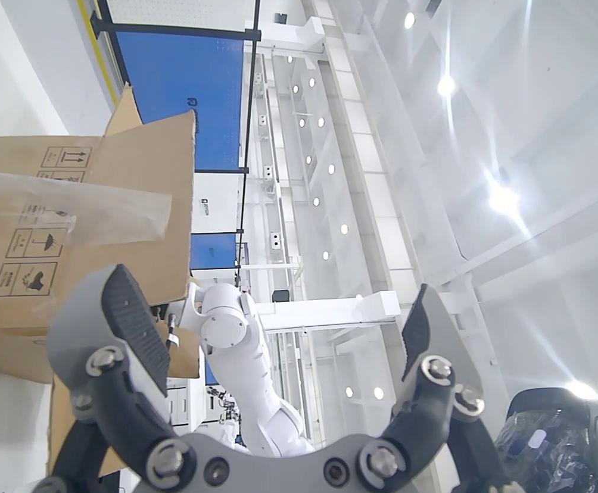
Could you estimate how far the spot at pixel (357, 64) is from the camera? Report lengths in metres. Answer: ~5.846 metres
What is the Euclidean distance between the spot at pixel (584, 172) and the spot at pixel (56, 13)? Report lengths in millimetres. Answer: ~4417 millimetres
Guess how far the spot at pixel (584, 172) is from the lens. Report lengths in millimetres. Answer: ~2835 millimetres
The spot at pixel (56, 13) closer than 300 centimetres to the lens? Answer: yes
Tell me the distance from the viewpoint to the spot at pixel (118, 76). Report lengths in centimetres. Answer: ~229.9 centimetres
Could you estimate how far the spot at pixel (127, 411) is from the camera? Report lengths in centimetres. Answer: ~6.1 centimetres
